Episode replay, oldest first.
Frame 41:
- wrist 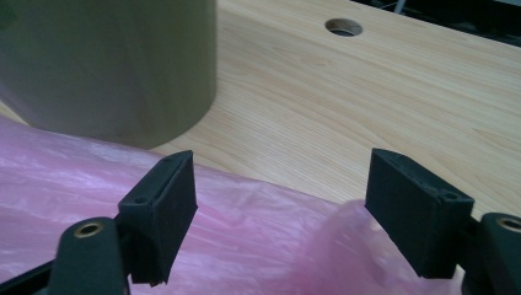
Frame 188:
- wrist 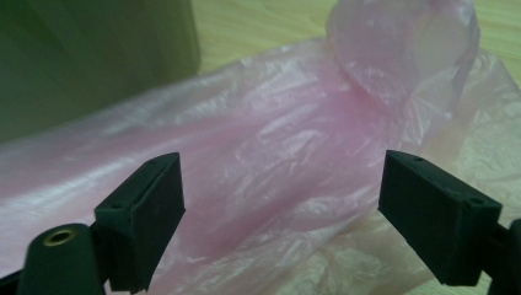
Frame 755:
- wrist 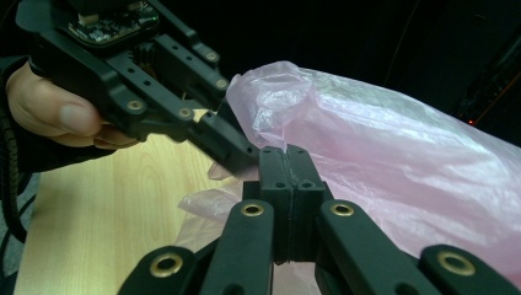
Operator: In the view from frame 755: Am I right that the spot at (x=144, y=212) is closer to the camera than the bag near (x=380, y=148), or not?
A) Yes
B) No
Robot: B
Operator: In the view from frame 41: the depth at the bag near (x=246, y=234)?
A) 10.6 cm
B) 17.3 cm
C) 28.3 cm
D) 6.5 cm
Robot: B
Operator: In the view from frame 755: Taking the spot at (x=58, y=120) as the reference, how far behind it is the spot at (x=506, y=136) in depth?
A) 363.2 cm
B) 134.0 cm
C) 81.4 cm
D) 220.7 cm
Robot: B
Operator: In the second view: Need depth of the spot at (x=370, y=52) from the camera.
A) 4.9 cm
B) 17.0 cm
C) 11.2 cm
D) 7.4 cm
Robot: B
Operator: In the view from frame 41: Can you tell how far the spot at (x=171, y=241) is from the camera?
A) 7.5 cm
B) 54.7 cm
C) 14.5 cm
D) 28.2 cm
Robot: A
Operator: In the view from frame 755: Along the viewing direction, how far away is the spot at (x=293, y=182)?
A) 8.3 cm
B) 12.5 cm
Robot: A
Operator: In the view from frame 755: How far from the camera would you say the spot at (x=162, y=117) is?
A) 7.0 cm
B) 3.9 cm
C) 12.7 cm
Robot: C
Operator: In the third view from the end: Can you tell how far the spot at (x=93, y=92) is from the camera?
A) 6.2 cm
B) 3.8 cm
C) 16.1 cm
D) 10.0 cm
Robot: C
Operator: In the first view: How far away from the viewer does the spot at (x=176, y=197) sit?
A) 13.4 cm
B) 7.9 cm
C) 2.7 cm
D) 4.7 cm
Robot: B
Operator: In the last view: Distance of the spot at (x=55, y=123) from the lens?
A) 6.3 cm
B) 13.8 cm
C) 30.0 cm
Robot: B
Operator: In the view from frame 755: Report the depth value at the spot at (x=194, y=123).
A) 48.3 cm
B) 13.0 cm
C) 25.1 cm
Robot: B
